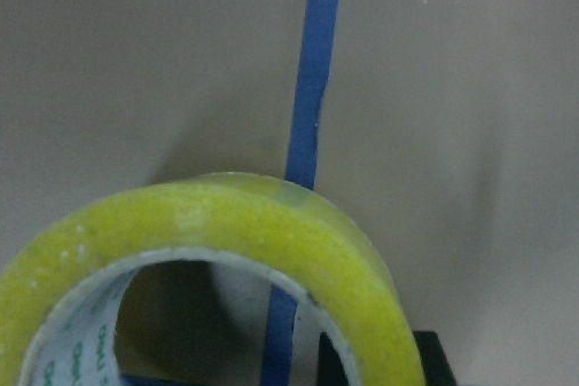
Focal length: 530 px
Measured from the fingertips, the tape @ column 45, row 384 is 3.6 in away.
